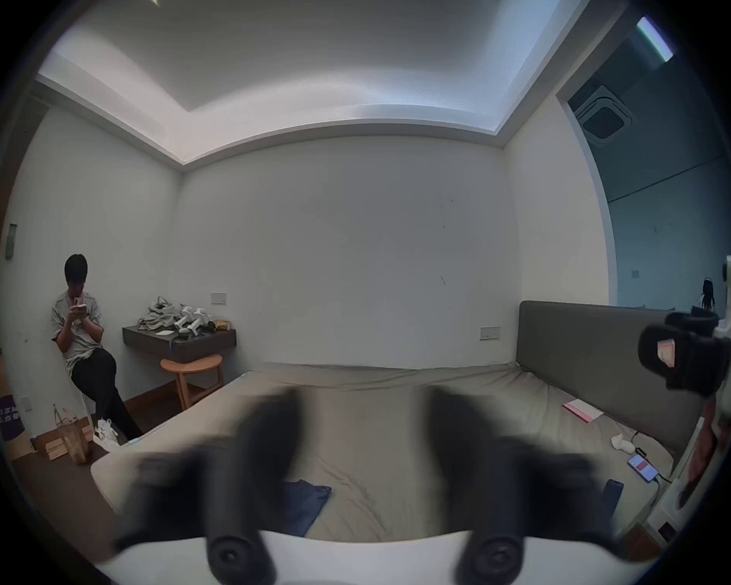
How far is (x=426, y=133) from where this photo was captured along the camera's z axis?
4.710 feet

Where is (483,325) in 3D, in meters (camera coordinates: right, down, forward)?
(0.868, 0.241, 1.457)

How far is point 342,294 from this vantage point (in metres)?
1.518

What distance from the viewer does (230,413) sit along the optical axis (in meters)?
0.790

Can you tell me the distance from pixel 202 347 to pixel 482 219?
2.205 metres

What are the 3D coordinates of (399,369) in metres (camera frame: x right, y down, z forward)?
(0.241, 0.541, 1.457)

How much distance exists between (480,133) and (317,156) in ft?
4.426

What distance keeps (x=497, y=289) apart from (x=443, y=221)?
649mm

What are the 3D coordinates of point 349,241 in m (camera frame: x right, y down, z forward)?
(-0.113, -0.359, 1.516)

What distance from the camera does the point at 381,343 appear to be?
1.500 meters

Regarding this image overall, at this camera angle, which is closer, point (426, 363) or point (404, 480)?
point (404, 480)

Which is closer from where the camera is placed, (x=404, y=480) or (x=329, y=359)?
(x=404, y=480)

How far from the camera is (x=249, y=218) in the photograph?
1559 mm

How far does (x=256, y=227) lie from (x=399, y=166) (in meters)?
1.217

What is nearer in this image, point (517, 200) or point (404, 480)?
point (404, 480)

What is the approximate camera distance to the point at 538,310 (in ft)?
3.815

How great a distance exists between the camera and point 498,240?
1.452 metres

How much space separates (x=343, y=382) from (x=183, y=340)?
1.084 m

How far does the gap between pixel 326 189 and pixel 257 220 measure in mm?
602

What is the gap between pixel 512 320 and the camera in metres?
1.437

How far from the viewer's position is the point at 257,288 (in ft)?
5.110

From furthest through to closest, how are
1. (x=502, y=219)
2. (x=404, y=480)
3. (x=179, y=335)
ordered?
(x=502, y=219), (x=179, y=335), (x=404, y=480)

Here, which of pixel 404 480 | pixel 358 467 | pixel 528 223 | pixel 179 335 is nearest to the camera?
pixel 404 480
